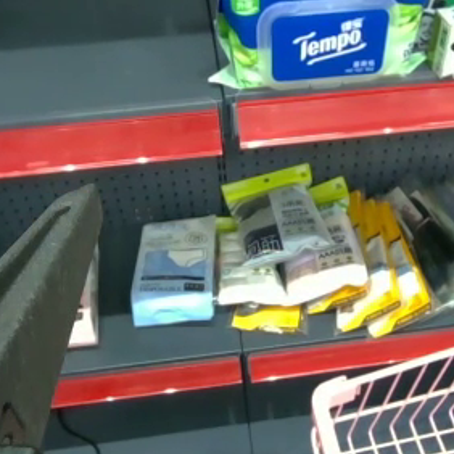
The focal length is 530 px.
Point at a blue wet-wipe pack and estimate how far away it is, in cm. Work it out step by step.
Pixel: (319, 15)
Endpoints: (218, 28), (422, 9)
Apparent size = √((422 − 218)² + (28 − 9)²) = 205 px
Real size ≈ 16.4 cm
Depth = focal length × real size ÷ apparent size = 530 × 16.4 ÷ 205 = 42.4 cm
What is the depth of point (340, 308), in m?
0.77
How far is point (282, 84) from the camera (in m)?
0.45
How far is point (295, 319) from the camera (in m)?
0.77
